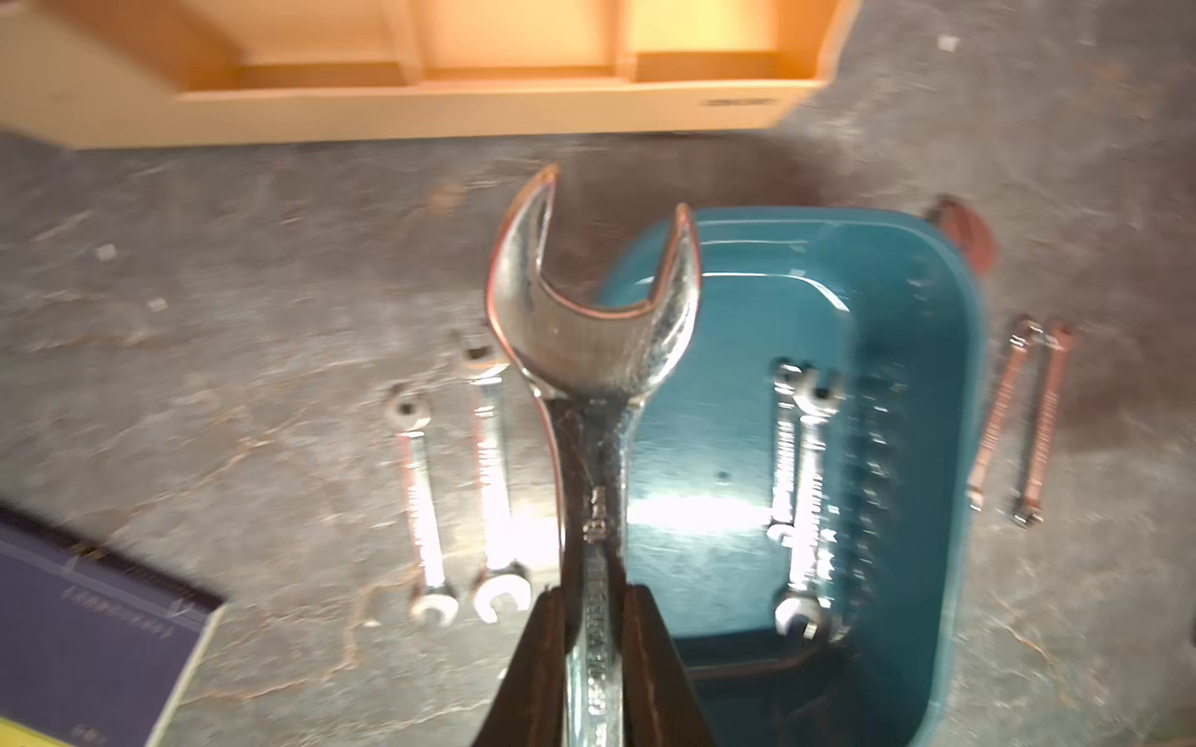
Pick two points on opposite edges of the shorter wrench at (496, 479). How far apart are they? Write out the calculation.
True span ≈ 12.7 cm
Opposite edges: (489, 345), (502, 595)
Span in the image = √((502 - 489)² + (595 - 345)²) = 250 px
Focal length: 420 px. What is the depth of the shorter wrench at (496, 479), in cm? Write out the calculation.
Distance from the camera = focal length · true span / span in the image = 420 · 12.7 / 250 = 21.3 cm
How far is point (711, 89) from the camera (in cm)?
16.9
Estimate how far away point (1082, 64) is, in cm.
22.9
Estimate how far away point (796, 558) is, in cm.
24.4
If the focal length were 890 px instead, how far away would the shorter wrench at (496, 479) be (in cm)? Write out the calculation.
Distance from the camera = focal length · true span / span in the image = 890 · 12.7 / 250 = 45.2 cm
